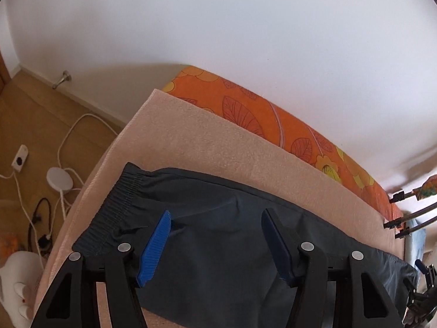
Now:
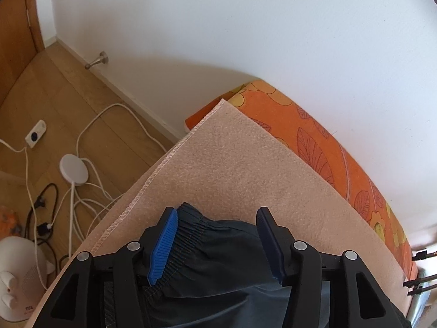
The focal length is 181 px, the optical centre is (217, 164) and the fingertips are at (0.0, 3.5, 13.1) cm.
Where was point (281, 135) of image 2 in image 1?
[207, 105]
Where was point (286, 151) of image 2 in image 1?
[210, 115]
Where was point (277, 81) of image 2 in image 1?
[203, 63]
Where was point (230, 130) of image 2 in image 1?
[161, 110]
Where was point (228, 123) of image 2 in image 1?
[160, 105]
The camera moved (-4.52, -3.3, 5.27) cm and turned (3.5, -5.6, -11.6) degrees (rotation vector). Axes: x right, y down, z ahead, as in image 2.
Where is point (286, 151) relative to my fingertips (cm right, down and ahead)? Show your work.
Match in image 1: (210, 115)
Lens distortion: too large to triangulate
Estimated depth ≈ 17.0 cm
Right of the camera ≈ 6.8 cm
Down from the camera ≈ -1.3 cm
Offset = (right, down, depth) - fingertips = (6.8, -1.3, 17.0) - (0.0, 3.5, 13.1) = (6.8, -4.8, 3.9) cm
Between the fingers? no
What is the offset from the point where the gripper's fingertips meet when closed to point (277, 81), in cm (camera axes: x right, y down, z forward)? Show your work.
Match in image 1: (203, 63)
Lens distortion: too large to triangulate
Estimated depth ≈ 21.3 cm
Right of the camera ≈ 8.0 cm
Down from the camera ≈ -11.1 cm
Offset = (right, down, depth) - fingertips = (8.0, -11.1, 21.3) - (0.0, 3.5, 13.1) = (8.0, -14.6, 8.2) cm
Between the fingers? no
